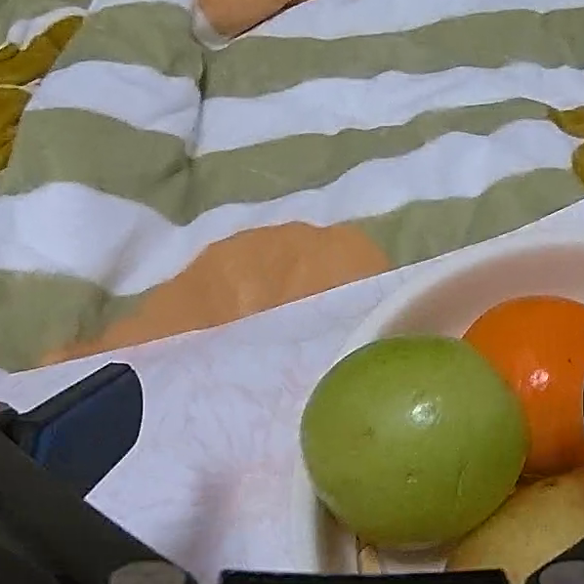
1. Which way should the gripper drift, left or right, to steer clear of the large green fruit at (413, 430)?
left
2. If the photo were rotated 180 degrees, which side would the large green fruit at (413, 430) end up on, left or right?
left
